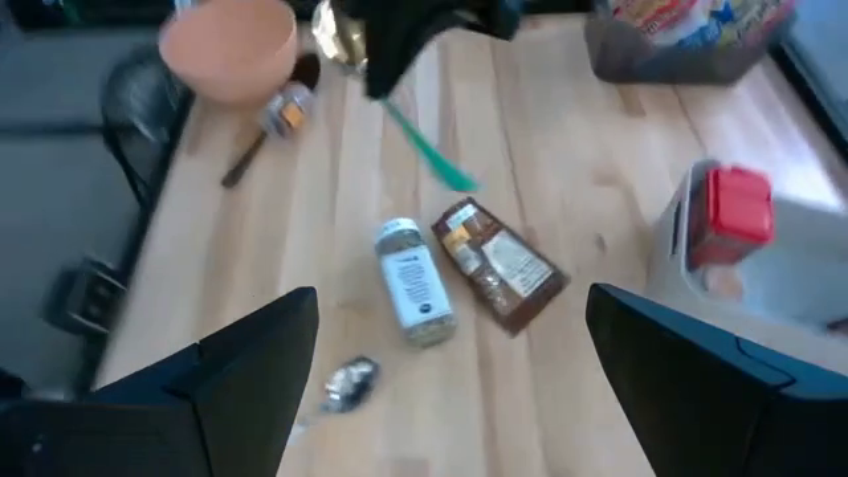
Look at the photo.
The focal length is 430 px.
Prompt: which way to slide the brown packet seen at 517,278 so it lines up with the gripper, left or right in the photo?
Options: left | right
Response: left

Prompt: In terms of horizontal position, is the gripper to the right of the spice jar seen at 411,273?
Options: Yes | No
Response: Yes

